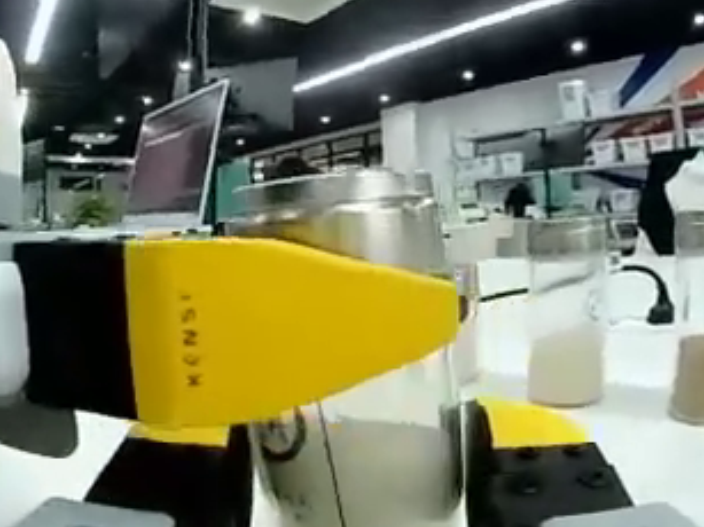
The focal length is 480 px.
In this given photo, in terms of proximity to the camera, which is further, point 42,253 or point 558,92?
point 558,92

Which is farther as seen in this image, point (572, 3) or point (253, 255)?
point (572, 3)

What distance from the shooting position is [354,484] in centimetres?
9.0

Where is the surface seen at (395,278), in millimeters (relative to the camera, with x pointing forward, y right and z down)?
(68, 6, 2)

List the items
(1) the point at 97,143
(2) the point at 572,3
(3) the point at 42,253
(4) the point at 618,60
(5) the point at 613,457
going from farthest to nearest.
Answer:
(1) the point at 97,143 → (4) the point at 618,60 → (2) the point at 572,3 → (5) the point at 613,457 → (3) the point at 42,253

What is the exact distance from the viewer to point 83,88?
496.4cm

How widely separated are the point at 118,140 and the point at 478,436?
238.68 inches

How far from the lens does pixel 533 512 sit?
2.67 inches

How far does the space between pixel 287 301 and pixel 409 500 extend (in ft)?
0.189

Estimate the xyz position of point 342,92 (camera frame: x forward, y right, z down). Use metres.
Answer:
(5.565, -0.115, -2.048)

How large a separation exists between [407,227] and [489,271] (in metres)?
0.942

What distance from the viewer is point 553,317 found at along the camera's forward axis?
282 mm

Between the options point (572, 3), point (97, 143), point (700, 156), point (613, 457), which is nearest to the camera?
point (613, 457)

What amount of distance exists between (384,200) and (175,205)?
748 millimetres

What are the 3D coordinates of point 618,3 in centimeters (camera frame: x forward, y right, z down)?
(382.3, 272.3, -252.3)

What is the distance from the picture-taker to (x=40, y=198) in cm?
380.1

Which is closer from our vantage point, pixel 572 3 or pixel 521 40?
pixel 572 3

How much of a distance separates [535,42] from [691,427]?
5691 mm

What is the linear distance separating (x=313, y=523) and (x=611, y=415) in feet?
0.773

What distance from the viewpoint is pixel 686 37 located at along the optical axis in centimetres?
383.5

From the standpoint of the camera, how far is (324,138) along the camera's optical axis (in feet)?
19.070

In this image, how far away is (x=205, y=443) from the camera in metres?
0.090

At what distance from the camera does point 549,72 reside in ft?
16.389
